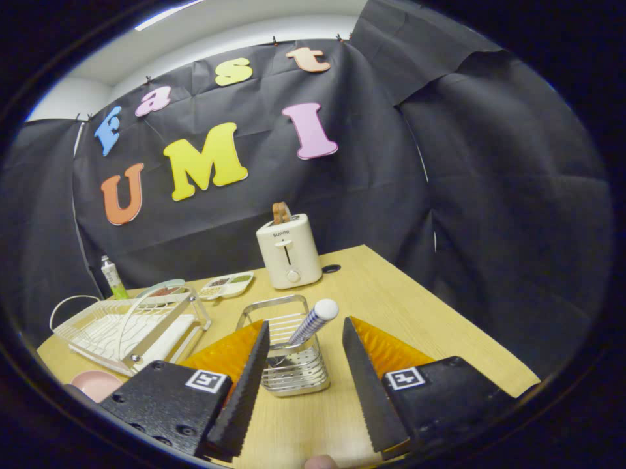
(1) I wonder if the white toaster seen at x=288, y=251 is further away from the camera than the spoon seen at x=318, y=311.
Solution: yes
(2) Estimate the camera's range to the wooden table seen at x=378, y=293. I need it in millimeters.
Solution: 329mm
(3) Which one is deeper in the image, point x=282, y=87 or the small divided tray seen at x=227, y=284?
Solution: point x=282, y=87
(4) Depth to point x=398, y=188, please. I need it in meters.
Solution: 0.748m
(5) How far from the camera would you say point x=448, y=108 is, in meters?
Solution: 0.445m
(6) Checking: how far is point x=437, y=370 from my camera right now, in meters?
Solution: 0.059m
